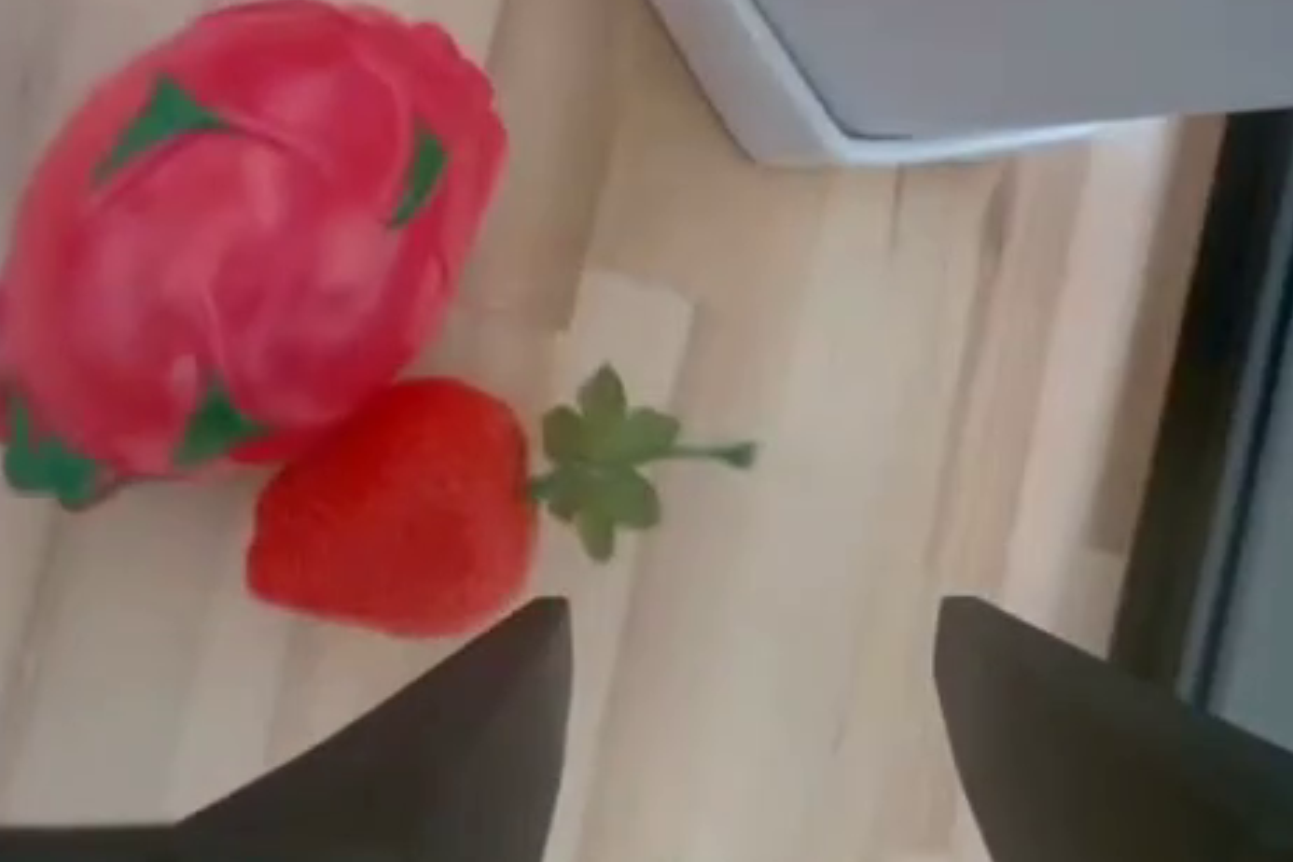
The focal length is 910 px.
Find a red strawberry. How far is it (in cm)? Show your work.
Location: (398, 538)
Opposite edges: (270, 478), (536, 528)
Size in the image = √((536 - 270)² + (528 - 478)²) = 271 px
Real size ≈ 3.8 cm
Depth = focal length × real size / size in the image = 910 × 3.8 / 271 = 12.8 cm
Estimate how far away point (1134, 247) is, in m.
0.220
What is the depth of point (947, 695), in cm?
10.5
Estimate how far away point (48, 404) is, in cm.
10.3
